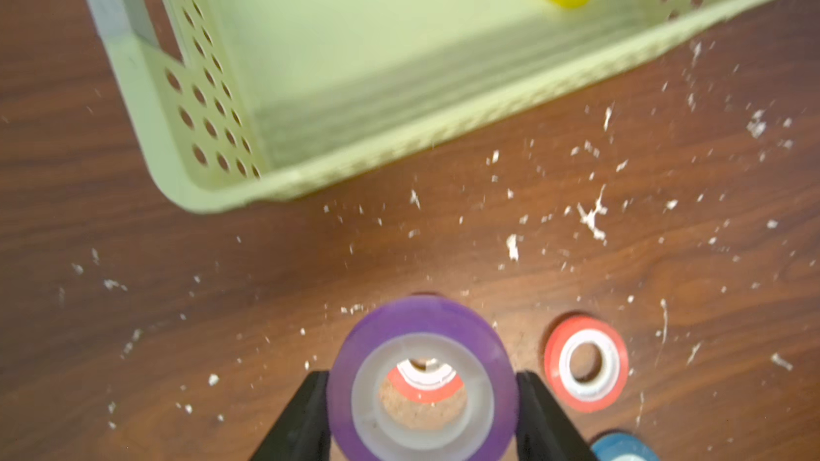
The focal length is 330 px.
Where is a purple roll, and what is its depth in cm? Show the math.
Position in the image: (422, 327)
Edge pixels: (328, 378), (514, 378)
Size in the image = 514 - 328 = 186 px
Actual size ≈ 4.6 cm
Distance = focal length × actual size / size in the image = 330 × 4.6 / 186 = 8.2 cm
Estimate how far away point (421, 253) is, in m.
0.203
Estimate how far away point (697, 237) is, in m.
0.229
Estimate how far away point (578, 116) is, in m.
0.224
